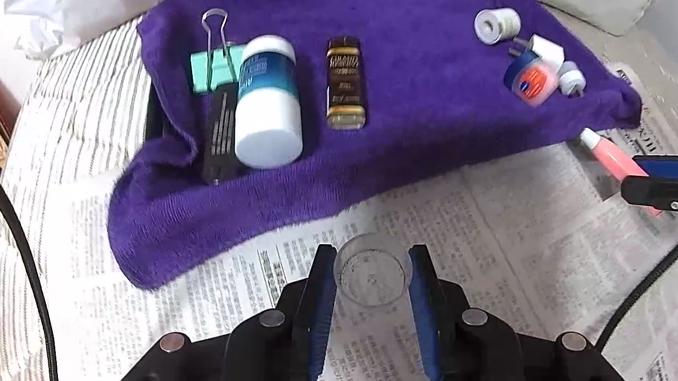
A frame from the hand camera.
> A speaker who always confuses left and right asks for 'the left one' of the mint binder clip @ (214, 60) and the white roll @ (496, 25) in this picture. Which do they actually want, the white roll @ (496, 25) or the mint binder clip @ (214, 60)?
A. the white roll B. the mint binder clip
A.
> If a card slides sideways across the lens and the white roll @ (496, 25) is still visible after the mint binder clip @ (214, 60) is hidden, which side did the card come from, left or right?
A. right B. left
B.
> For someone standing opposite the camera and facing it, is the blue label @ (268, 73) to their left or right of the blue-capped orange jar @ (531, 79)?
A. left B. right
B.
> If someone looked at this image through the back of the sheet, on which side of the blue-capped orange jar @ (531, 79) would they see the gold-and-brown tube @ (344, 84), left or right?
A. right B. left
A.
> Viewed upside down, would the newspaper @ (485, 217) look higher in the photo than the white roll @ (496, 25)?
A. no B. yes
B.
